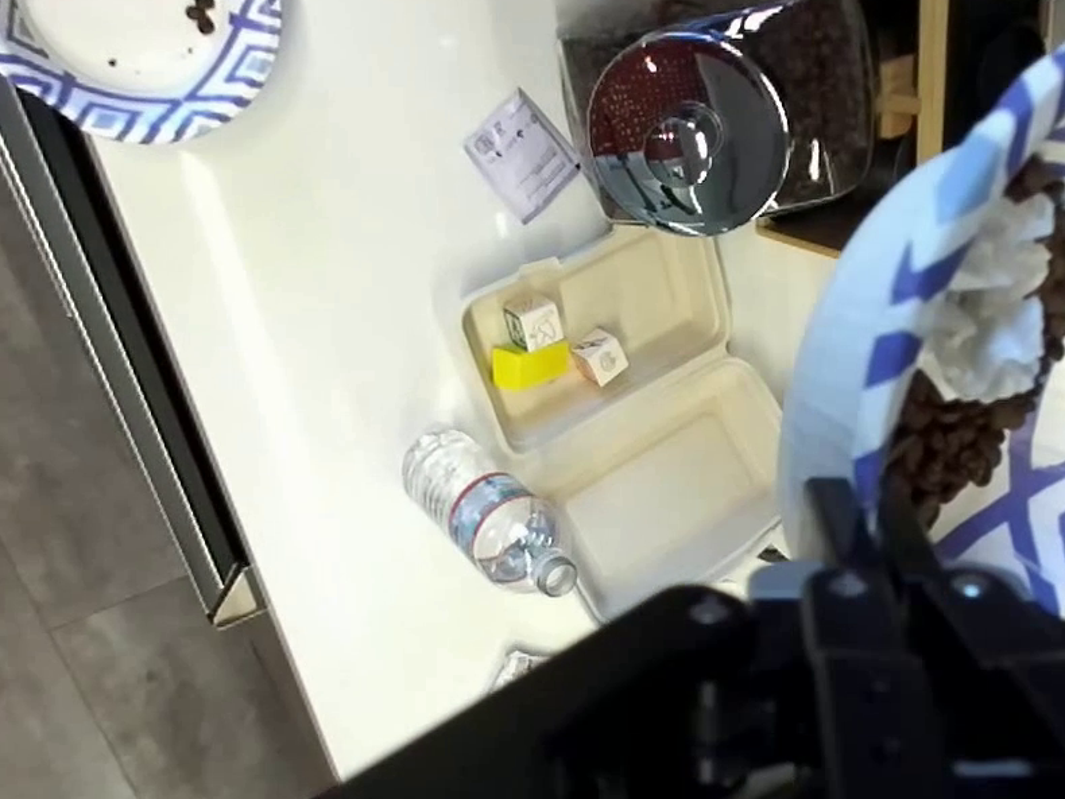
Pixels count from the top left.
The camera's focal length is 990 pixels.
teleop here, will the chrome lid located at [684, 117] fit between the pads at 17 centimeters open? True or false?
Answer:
true
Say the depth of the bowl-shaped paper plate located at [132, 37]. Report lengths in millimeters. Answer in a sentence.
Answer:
The estimated depth of the bowl-shaped paper plate located at [132, 37] from the camera is 548 millimeters.
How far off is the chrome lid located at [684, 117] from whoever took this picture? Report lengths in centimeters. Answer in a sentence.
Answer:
The distance from the camera to the chrome lid located at [684, 117] is 60.4 centimeters.
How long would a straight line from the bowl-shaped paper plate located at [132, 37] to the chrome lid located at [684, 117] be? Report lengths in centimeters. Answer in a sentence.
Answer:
The real-world distance between the bowl-shaped paper plate located at [132, 37] and the chrome lid located at [684, 117] is approximately 31.2 centimeters.
